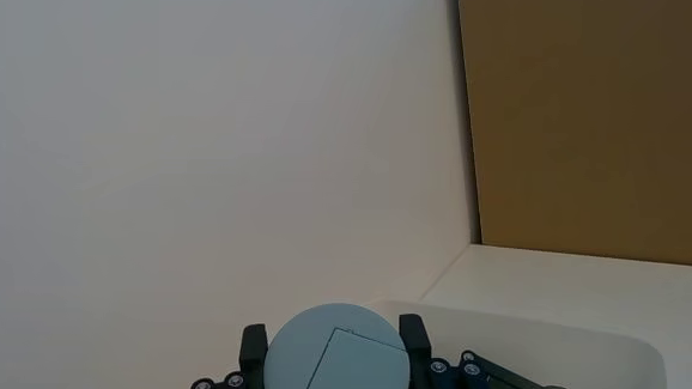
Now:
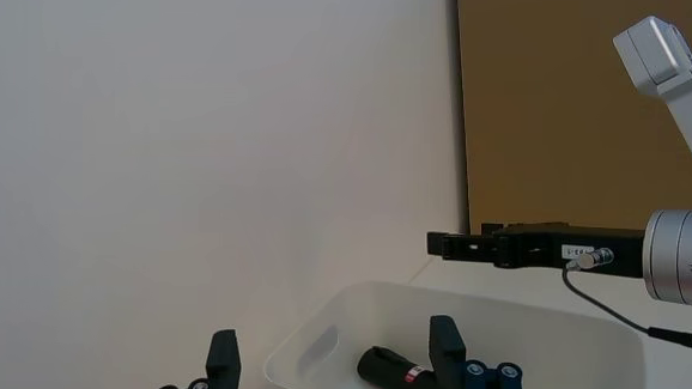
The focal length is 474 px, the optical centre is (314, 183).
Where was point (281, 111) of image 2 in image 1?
[290, 136]
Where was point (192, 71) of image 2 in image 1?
[201, 102]
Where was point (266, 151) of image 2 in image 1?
[276, 176]
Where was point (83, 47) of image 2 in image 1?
[95, 87]
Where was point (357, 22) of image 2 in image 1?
[361, 42]
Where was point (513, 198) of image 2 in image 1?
[523, 206]
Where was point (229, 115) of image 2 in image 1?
[239, 143]
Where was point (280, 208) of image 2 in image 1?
[292, 231]
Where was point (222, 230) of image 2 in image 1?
[236, 256]
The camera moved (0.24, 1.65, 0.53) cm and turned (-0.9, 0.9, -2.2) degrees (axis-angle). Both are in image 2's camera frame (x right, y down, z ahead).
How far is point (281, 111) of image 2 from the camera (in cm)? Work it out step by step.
In image 1: (290, 136)
Lens distortion: small
Without the rotation = (290, 136) rotated by (0.9, -0.9, 2.2) degrees = (284, 127)
Shift in y = 127 - 111 = 16 px
Pixels from centre = 127 - 183 = -56 px
Depth = (focal length * move down - pixels from centre * move ahead) / shift = (474 * 1.65 - (-56) * 0.53) / 16 = (782.1 - (-29.68)) / 16 = 811.78 / 16 = 50.7 cm
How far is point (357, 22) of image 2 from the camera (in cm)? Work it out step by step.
In image 1: (361, 42)
Lens distortion: small
Without the rotation = (361, 42) rotated by (0.9, -0.9, 2.2) degrees = (359, 36)
Shift in y = 36 - 22 = 14 px
Pixels from centre = 36 - 183 = -147 px
Depth = (focal length * move down - pixels from centre * move ahead) / shift = (474 * 1.65 - (-147) * 0.53) / 14 = (782.1 - (-77.91)) / 14 = 860.01 / 14 = 61.4 cm
